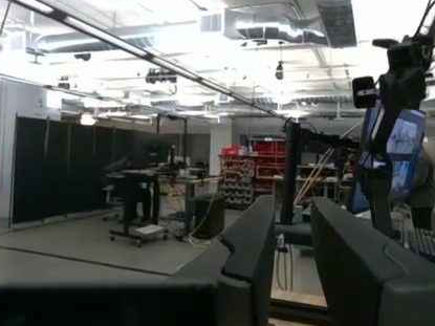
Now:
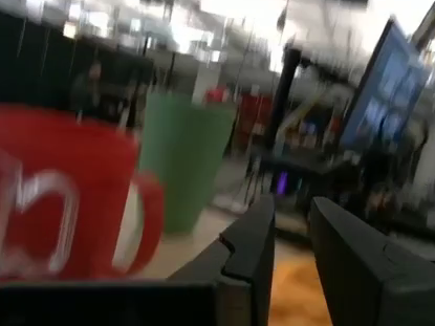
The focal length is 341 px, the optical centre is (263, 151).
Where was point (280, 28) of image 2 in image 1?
[280, 77]
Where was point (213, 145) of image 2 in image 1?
hidden
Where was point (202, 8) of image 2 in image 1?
[204, 74]
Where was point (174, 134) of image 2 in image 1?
hidden
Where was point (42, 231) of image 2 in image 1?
out of view
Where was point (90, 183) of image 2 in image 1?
out of view
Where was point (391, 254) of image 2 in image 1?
on the gripper
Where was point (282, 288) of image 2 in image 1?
out of view
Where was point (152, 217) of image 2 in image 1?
out of view
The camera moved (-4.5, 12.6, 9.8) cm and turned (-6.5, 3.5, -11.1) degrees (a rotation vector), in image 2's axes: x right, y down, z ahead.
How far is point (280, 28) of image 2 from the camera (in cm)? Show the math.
In image 1: (280, 77)
Lens distortion: small
With the camera's turn undone = (280, 77) rotated by (6.5, -3.5, 11.1) degrees = (278, 39)
Disparity in y = 39 - 28 = 11 px
Pixels from centre = 39 - 151 = -112 px
Depth = (focal length · move down - pixels from centre · move ahead) / disparity = (341 · 12.6 - (-112) · 9.8) / 11 = (4296.6 - (-1097.6)) / 11 = 5394.2 / 11 = 490.4 cm
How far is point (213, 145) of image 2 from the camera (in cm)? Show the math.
In image 1: hidden, so can't triangulate
Depth ≈ 30.5 cm
